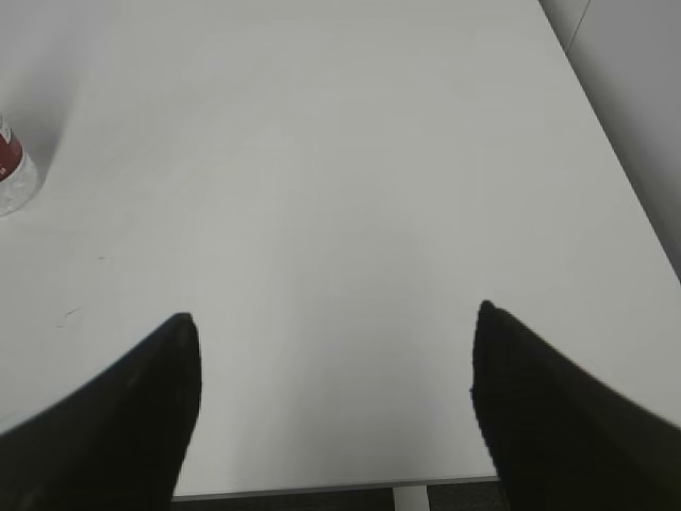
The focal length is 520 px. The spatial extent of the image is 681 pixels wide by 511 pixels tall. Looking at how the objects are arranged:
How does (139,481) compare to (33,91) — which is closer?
(139,481)

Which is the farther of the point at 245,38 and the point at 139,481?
the point at 245,38

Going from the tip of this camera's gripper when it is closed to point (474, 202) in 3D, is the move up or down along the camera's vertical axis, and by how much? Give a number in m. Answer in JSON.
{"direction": "up", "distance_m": 0.052}

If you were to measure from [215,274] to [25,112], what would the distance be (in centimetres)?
24.6

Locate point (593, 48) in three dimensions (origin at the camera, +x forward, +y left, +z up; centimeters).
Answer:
(54.9, -26.1, 19.6)

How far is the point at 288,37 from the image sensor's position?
544 mm

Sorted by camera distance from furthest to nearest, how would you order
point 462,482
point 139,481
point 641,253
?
point 641,253, point 462,482, point 139,481

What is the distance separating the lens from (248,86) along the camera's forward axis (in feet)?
1.617

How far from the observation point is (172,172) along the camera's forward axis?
42.2 centimetres

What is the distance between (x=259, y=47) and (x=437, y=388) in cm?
38.0

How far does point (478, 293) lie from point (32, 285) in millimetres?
304

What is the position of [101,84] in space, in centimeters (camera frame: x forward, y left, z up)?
(48.4, 22.2, 14.0)

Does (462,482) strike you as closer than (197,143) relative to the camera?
Yes

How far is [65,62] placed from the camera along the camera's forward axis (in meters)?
0.501

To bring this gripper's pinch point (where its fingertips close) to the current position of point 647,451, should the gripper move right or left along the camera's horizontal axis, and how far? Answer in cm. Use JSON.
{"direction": "right", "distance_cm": 4.0}

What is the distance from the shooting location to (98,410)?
3.13 inches

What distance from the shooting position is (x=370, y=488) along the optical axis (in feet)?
1.006

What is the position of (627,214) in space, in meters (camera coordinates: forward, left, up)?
(0.419, -0.226, 0.017)

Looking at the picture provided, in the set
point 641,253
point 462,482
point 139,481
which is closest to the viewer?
point 139,481

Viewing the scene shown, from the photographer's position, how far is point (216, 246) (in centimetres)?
38.0

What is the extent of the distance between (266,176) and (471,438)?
0.805 ft

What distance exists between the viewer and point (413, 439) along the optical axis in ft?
1.006

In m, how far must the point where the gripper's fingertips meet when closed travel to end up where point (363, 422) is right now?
0.208

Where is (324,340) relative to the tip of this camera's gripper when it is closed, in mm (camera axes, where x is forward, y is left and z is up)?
(219, 11, -42)

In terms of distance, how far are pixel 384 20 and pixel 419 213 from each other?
0.272 meters

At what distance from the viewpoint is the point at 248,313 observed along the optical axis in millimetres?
349

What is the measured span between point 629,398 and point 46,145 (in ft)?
1.542
